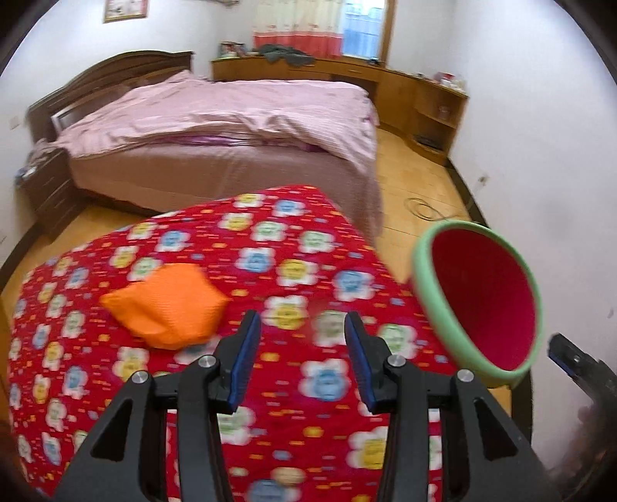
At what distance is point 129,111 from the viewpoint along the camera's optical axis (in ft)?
3.577

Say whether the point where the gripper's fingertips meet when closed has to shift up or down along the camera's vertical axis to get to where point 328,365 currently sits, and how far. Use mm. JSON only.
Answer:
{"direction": "down", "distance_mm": 57}

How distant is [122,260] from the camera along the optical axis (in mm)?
237

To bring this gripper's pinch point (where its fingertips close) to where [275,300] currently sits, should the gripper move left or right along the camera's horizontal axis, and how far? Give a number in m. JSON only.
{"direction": "left", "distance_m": 0.028}

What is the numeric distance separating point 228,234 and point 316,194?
0.149m

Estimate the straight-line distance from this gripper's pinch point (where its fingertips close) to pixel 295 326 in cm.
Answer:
8.1

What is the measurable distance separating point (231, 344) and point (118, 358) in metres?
0.177

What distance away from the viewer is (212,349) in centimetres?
18.3

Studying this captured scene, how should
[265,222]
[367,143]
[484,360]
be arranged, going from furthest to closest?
[367,143]
[265,222]
[484,360]

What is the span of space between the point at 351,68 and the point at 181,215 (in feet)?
9.643

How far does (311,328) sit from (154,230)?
0.243 metres

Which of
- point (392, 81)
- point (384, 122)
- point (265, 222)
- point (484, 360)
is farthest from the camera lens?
point (384, 122)

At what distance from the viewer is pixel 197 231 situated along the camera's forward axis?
0.923 feet

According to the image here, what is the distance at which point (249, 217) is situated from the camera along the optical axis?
305mm

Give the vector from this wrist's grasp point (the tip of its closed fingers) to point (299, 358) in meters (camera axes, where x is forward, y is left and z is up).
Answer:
(0.054, 0.005, -0.051)

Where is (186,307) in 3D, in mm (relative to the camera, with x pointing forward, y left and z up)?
(183, 102, -44)

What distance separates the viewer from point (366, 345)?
0.088m

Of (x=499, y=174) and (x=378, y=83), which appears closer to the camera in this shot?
(x=499, y=174)

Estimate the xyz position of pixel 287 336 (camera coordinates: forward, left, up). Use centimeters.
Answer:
(19.8, 1.6, -7.0)

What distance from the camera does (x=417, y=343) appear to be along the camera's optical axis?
0.192m

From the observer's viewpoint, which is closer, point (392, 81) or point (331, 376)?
point (331, 376)

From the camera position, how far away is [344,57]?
2263 mm

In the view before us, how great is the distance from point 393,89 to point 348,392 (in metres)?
2.968

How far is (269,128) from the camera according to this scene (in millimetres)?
682

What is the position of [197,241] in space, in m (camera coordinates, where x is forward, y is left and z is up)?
(0.268, 0.132, 0.017)

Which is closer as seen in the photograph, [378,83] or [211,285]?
[211,285]

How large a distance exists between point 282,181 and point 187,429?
2.472 ft
